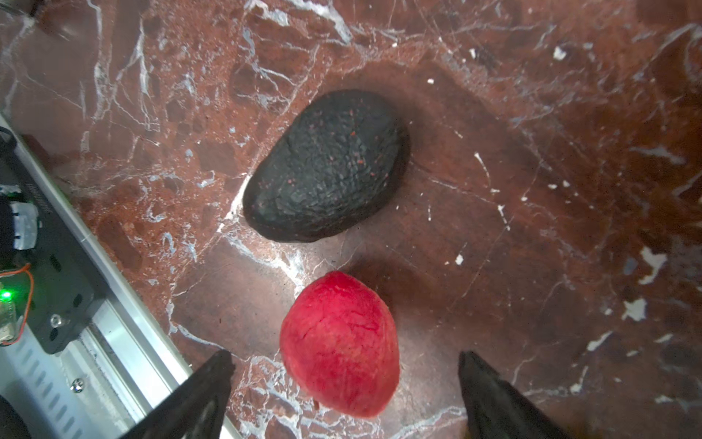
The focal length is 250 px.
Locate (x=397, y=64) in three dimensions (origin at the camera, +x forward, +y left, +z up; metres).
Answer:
(0.149, -0.034, 0.088)

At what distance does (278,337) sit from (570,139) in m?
0.20

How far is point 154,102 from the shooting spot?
188 mm

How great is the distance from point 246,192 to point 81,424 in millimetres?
235

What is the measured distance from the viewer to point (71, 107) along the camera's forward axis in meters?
0.21

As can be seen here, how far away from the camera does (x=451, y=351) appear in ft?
0.46

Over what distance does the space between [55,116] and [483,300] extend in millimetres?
353

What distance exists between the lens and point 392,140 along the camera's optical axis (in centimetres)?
10.3

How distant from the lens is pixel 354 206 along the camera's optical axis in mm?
104

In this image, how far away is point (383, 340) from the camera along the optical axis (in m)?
0.10

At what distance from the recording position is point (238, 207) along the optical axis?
0.17m

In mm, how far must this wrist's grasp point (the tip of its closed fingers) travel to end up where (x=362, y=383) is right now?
12

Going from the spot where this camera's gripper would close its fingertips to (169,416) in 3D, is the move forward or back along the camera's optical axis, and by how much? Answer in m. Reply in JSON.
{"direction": "back", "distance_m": 0.031}

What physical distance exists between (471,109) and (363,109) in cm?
7.6

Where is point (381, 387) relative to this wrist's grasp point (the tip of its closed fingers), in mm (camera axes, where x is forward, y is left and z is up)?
(5, -17, -12)

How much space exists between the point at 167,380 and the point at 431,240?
0.679 feet

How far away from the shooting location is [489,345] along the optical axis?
0.14 metres

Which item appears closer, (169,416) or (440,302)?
(169,416)

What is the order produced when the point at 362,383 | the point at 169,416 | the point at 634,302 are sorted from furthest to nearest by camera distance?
1. the point at 634,302
2. the point at 362,383
3. the point at 169,416

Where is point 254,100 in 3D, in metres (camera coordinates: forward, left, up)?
(0.169, 0.060, 0.077)

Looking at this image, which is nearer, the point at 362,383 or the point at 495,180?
the point at 362,383

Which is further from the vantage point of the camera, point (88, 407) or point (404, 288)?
point (88, 407)

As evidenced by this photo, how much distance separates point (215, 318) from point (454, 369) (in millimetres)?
156

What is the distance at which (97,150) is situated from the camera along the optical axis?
0.20 metres

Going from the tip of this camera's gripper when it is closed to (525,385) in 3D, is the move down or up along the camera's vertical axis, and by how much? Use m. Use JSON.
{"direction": "down", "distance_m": 0.032}

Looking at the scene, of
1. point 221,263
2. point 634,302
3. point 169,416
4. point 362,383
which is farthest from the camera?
point 221,263

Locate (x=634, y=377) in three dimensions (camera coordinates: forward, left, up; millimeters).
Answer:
(121, -144, -72)
